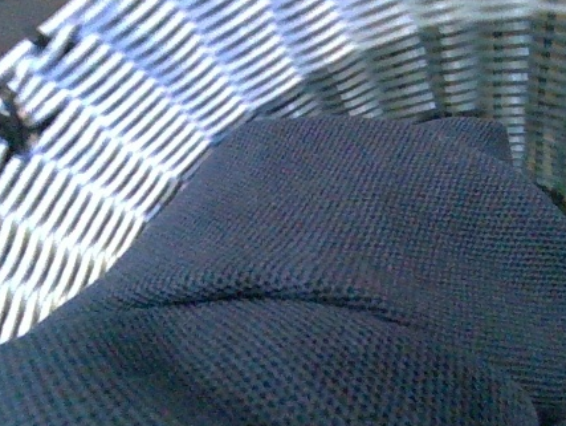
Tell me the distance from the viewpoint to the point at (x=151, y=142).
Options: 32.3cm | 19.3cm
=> 32.3cm
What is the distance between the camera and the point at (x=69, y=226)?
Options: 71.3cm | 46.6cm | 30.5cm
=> 30.5cm
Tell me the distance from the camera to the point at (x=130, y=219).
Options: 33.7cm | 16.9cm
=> 33.7cm
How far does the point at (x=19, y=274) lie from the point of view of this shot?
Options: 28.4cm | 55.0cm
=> 28.4cm
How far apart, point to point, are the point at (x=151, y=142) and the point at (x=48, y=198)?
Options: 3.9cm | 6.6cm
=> 6.6cm
